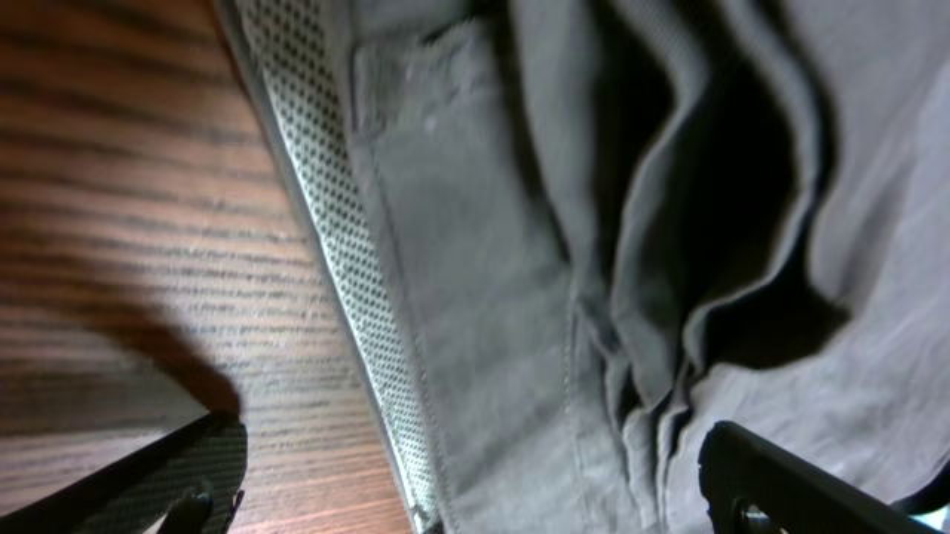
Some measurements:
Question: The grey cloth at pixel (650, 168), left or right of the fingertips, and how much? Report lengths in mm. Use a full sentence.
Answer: The arm's lateral step to align the jaws with the grey cloth at pixel (650, 168) is 33 mm to the right.

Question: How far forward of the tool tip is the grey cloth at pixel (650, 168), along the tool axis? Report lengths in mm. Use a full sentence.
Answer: Only counting the approach direction, the grey cloth at pixel (650, 168) is forward of the fingertip plane by 18 mm.

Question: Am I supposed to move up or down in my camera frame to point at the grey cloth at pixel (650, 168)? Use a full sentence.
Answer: Seen from the hand camera, aiming at the grey cloth at pixel (650, 168) calls for a shift up.

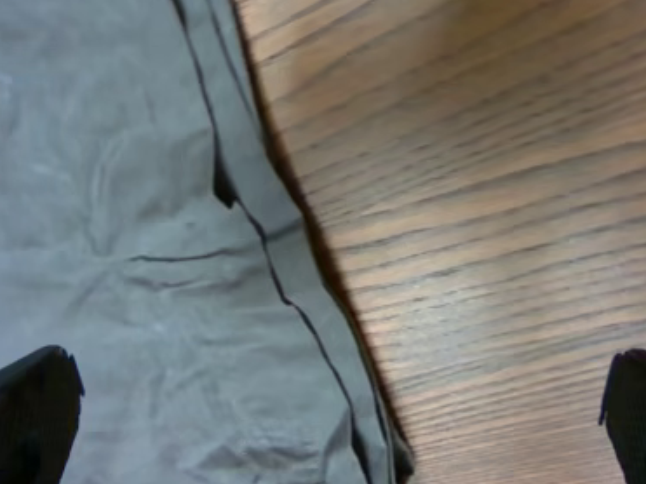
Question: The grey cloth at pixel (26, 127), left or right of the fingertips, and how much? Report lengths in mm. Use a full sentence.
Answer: The arm's lateral step to align the jaws with the grey cloth at pixel (26, 127) is 112 mm to the left.

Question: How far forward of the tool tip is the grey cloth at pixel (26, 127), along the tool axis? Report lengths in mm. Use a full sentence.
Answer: Only counting the approach direction, the grey cloth at pixel (26, 127) is forward of the fingertip plane by 114 mm.

